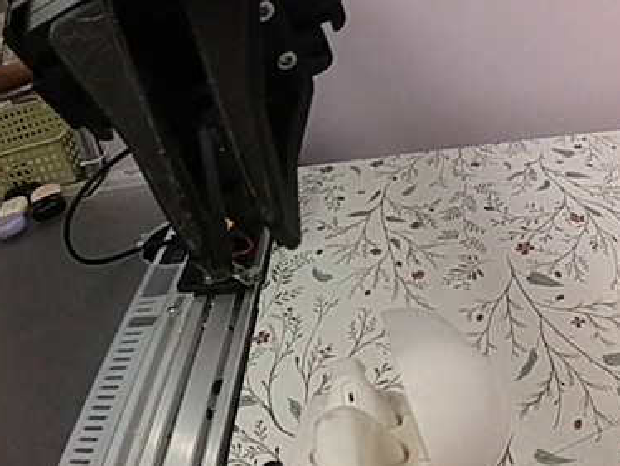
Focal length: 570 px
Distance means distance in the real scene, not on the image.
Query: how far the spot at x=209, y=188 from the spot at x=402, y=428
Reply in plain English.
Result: Just about 6.8 centimetres.
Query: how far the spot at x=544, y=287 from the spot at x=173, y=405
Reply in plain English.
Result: Just about 31.8 centimetres.
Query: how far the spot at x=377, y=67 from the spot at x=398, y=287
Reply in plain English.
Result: Just about 34.2 centimetres.
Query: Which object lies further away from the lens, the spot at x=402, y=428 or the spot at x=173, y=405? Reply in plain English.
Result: The more distant is the spot at x=173, y=405.
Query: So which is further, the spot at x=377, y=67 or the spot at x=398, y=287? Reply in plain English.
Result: The spot at x=377, y=67 is further.
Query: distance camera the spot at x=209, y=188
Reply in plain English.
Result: It's about 12.5 centimetres away.
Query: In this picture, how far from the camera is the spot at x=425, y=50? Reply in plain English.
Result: Somewhere near 69.1 centimetres.
